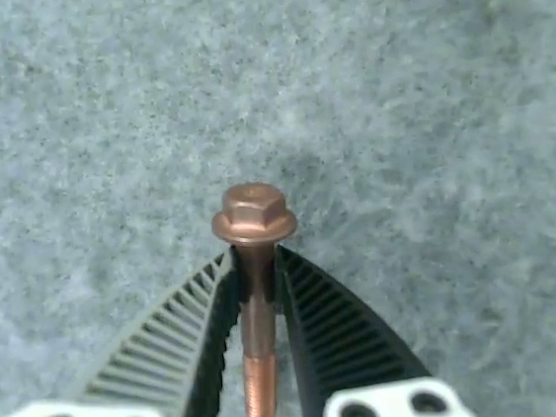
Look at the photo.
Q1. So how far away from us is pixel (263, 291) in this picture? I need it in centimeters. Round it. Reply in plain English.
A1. The estimated depth of pixel (263, 291) from the camera is 12cm.

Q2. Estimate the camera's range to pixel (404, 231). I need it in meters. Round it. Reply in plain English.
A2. Along the camera's viewing axis, pixel (404, 231) is 0.14m out.

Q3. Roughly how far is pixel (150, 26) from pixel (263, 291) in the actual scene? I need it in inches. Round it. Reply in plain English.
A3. Straight-line distance, pixel (150, 26) to pixel (263, 291): 3in.

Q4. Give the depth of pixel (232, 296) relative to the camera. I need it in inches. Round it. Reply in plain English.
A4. From where the picture was taken, pixel (232, 296) is about 5in away.

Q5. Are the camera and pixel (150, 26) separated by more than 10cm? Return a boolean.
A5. true

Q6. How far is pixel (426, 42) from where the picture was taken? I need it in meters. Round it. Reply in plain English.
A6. From the viewpoint of this photo, pixel (426, 42) is 0.13m away.

